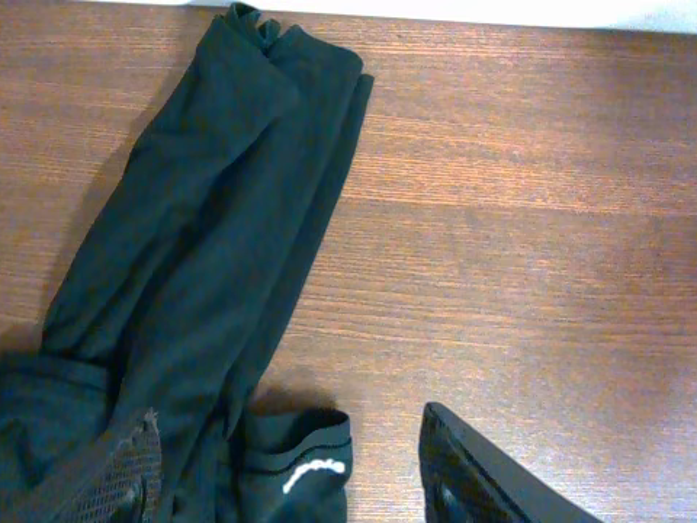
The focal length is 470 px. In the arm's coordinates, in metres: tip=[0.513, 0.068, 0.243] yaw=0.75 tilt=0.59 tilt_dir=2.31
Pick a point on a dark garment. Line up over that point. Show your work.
Dark garment: at (170, 311)
Where the gripper would land: (288, 353)
Gap right in the picture: about -0.081 m
Gap up in the picture: about 0.029 m
Picture right, in the arm's axes = (cos(yaw), sin(yaw)) = (cos(0.75), sin(0.75)) = (0.732, 0.682)
Picture up, in the arm's axes = (-sin(yaw), cos(yaw)) = (-0.682, 0.732)
Move = gap right * picture right + gap up * picture up = -0.081 * (0.732, 0.682) + 0.029 * (-0.682, 0.732) = (-0.079, -0.034) m
Goal = tip + move = (0.513, 0.068) + (-0.079, -0.034) = (0.434, 0.034) m
Distance to move = sqrt((-0.079)^2 + (-0.034)^2) = 0.086 m
Lined up before moving (within 0.02 m)? 0.086 >= 0.02, so no
